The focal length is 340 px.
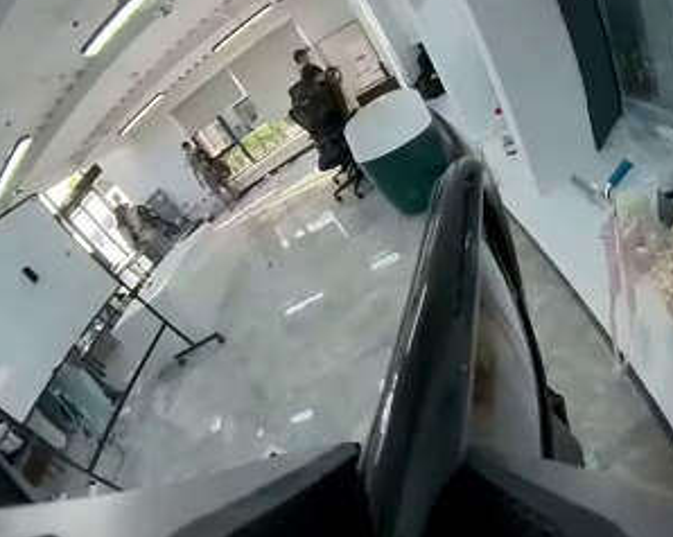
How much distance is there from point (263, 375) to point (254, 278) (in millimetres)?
1461

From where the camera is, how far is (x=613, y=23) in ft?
2.09

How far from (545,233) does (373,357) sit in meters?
0.93

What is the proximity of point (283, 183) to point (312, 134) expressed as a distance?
1556 millimetres

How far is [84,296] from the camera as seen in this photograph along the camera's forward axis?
2103 millimetres

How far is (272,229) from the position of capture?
13.903ft

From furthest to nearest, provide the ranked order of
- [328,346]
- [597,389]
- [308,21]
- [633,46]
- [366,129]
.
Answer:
[308,21] → [366,129] → [328,346] → [597,389] → [633,46]

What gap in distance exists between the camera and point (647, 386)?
2.109 ft

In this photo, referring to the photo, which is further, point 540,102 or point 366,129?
point 366,129

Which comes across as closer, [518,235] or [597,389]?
[597,389]

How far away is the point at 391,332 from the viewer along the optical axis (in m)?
1.60

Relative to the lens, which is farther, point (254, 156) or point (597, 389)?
point (254, 156)

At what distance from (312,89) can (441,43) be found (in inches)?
78.48

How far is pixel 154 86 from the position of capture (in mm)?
4428

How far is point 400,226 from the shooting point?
2.35 meters

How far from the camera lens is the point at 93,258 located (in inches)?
90.25

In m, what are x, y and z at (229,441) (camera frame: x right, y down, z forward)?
(-0.614, 0.941, 1.757)

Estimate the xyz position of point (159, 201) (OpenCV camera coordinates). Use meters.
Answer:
(-2.871, -1.070, 5.309)

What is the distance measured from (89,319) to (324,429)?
1.75 metres

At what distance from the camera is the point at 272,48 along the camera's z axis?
13.894ft

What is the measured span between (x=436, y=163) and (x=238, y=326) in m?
1.95

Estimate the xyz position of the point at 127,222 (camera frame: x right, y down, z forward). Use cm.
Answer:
(-309.7, -68.7, 478.1)

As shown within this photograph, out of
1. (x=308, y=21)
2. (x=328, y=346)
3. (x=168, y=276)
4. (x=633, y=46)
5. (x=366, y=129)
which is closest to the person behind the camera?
(x=633, y=46)
